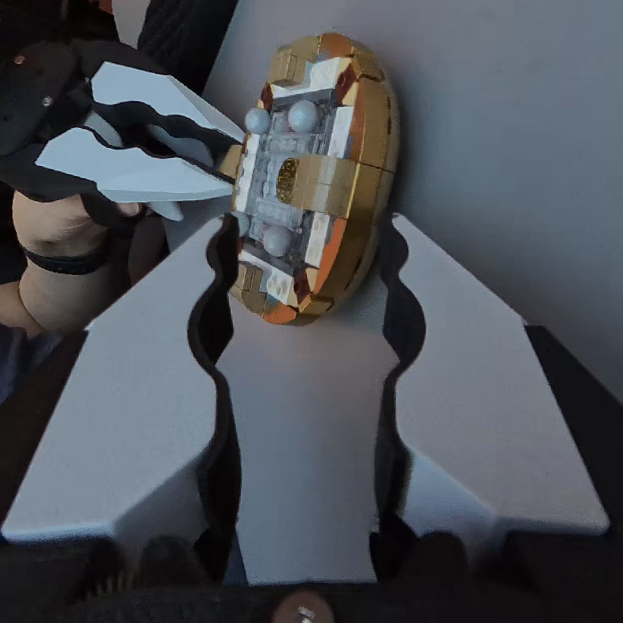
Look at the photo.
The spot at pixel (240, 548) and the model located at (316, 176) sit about 18 cm from each other.
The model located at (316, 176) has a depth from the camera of 16 cm.
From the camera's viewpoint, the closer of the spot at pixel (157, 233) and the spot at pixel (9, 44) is the spot at pixel (157, 233).
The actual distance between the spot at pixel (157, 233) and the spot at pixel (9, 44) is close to 38 cm.
